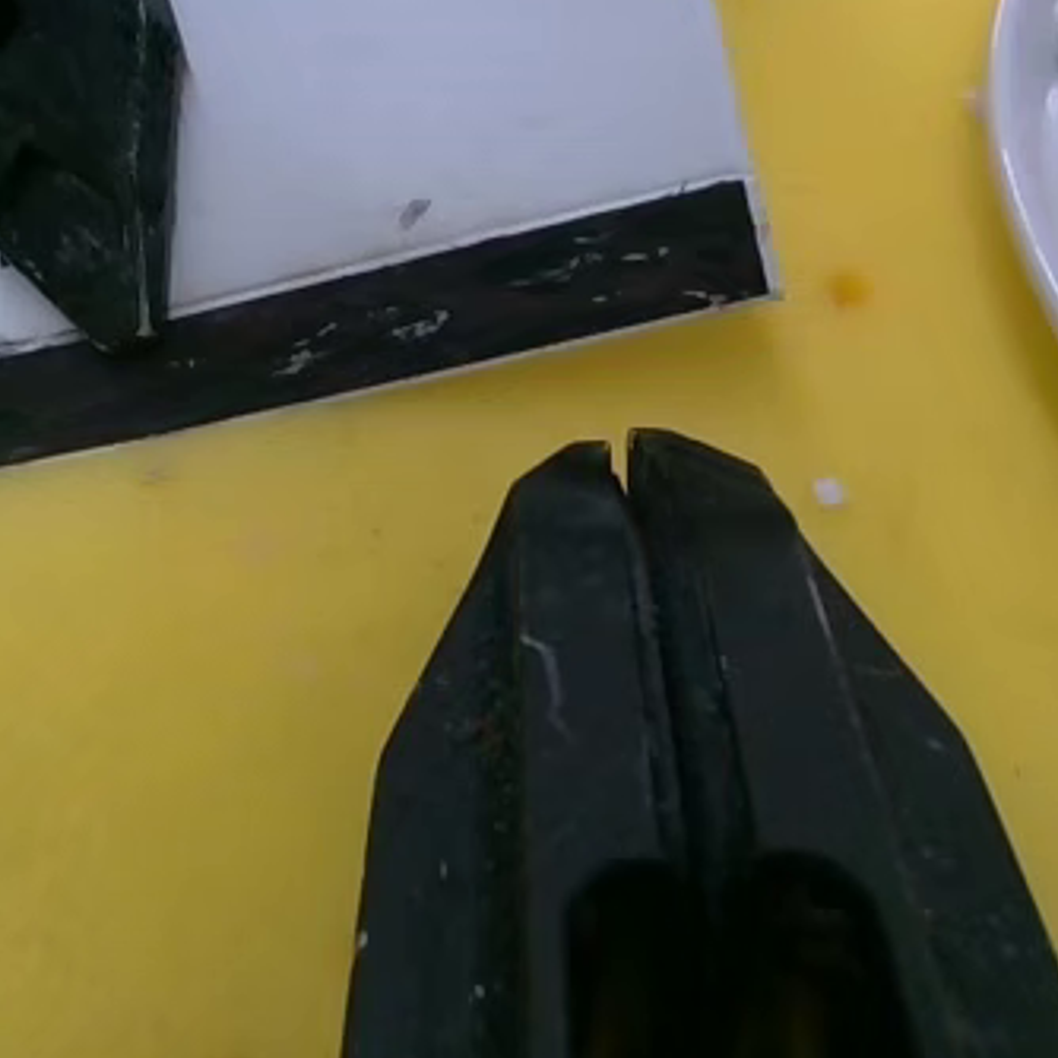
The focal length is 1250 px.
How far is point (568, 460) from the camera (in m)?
0.095
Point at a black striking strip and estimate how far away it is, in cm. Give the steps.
Pixel: (657, 258)
Edge pixels: (326, 283), (352, 391)
Size in the image = sqrt((352 - 326)**2 + (391 - 283)**2) = 111 px
Actual size ~ 1.0 cm
Depth = focal length * actual size / size in the image = 1250 * 1.0 / 111 = 11.3 cm
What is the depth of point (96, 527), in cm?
11.6
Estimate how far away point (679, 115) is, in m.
0.116
